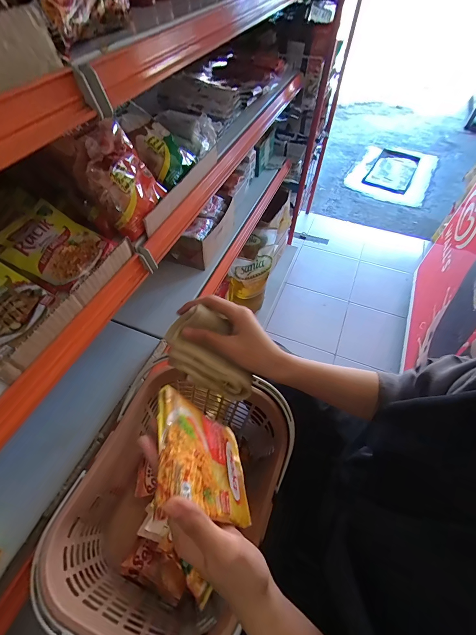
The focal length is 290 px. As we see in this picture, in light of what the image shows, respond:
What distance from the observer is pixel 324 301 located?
4.414 ft

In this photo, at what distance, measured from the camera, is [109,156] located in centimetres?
38.6

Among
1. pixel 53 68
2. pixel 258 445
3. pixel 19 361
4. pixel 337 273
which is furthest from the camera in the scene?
pixel 337 273

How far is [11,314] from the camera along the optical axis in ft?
1.058

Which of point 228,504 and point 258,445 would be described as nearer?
point 228,504

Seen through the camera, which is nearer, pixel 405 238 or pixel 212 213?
pixel 212 213

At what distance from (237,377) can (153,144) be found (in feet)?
1.296

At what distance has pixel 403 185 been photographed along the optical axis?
2173 millimetres

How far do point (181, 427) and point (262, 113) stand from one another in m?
0.872

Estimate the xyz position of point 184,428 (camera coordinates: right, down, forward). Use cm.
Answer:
(-4.7, 9.8, 25.0)

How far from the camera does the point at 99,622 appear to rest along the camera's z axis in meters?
0.362

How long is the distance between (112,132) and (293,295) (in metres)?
1.116

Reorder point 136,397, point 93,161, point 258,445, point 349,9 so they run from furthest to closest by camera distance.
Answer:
point 349,9, point 258,445, point 136,397, point 93,161

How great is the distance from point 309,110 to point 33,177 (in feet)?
3.313

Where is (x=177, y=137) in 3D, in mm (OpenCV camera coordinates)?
(-111, -329, 540)

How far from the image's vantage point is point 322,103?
1061 mm

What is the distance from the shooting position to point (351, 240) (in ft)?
5.673

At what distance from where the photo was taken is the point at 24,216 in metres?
0.389

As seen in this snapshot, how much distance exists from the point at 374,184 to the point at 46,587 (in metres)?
2.584

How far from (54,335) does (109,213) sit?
18.4 centimetres

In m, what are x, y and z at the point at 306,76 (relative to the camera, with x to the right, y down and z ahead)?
(0.210, -0.732, 0.908)

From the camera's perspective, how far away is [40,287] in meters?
0.357

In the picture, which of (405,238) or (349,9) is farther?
(405,238)
